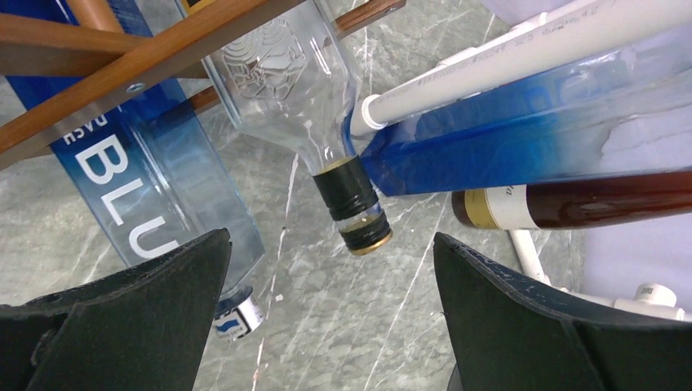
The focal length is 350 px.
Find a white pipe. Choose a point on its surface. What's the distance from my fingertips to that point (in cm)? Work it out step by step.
Where the fingertips would meet: pixel (330, 239), depth ≈ 14.9 cm
White pipe: pixel (611, 24), depth ≈ 16.9 cm
Ahead = object depth - fingertip depth = 16.9 - 14.9 = 2.0 cm
Right of the fingertips ≈ 13.6 cm
Down from the fingertips ≈ -10.2 cm
Straight-line distance = sqrt(ahead^2 + right^2 + down^2) = sqrt(2.0^2 + 13.6^2 + (-10.2)^2) = 17.1 cm
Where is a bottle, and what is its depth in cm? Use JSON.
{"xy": [594, 203], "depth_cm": 33.0}
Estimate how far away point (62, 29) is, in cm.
10.9
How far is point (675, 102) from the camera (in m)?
0.172
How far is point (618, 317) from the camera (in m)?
0.067
